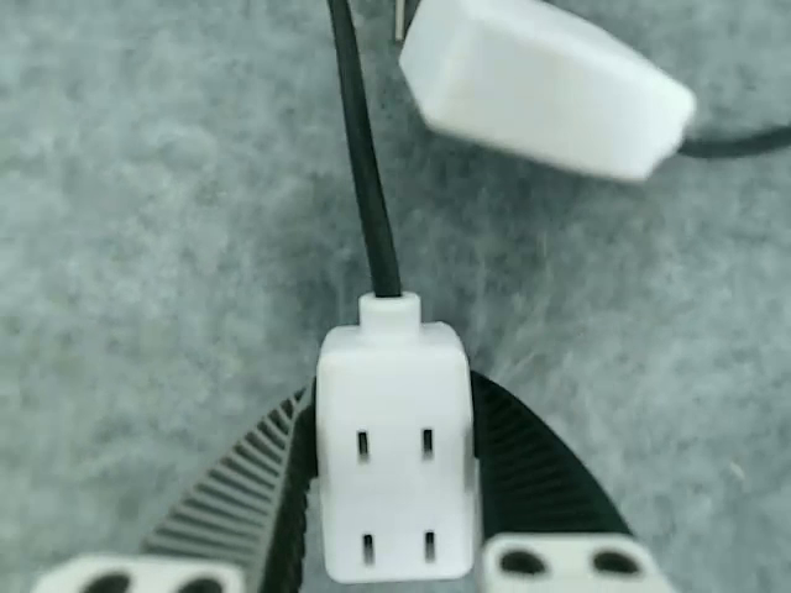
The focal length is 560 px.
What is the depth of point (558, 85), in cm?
9.2
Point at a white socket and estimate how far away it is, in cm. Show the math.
Position in the image: (396, 476)
Opposite edges: (316, 441), (472, 433)
Span in the image = sqrt((472 - 316)^2 + (441 - 433)^2) = 156 px
True span ≈ 2.9 cm
Distance = focal length * true span / span in the image = 560 * 2.9 / 156 = 10.4 cm
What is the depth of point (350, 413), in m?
0.101
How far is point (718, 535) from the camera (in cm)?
16.0
